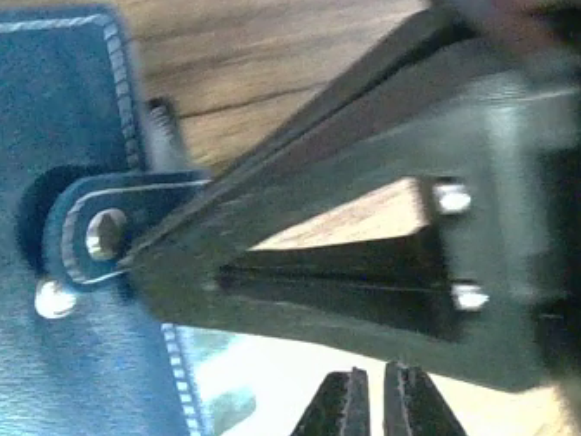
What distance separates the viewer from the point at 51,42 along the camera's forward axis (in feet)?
0.46

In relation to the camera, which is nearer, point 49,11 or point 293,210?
point 293,210

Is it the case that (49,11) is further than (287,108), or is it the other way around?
(287,108)

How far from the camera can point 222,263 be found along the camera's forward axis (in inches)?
5.07

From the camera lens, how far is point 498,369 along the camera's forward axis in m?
0.12

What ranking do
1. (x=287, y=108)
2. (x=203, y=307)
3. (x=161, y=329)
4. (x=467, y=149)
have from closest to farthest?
(x=467, y=149), (x=203, y=307), (x=161, y=329), (x=287, y=108)

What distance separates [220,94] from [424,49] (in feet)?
0.21

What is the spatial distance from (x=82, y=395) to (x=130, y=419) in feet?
0.04

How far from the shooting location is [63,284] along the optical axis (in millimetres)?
139

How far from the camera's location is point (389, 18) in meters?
0.21

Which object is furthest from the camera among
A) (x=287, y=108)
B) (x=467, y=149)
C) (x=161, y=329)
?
(x=287, y=108)

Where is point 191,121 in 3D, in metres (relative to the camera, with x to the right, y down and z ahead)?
(-0.024, -0.024, 0.168)

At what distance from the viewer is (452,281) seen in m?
0.12

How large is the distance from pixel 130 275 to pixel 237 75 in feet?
0.20

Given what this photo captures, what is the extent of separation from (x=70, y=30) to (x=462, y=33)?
81mm

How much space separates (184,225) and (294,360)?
0.07 metres

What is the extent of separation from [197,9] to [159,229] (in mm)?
61

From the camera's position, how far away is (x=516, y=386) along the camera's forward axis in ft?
0.41

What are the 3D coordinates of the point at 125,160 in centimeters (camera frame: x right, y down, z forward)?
(-3.5, -1.3, 15.1)

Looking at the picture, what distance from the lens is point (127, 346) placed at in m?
0.16

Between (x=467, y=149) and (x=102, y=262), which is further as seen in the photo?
(x=102, y=262)

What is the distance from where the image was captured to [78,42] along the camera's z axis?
0.14 m

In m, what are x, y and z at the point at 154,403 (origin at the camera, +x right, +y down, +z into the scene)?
(-0.030, 0.042, 0.161)
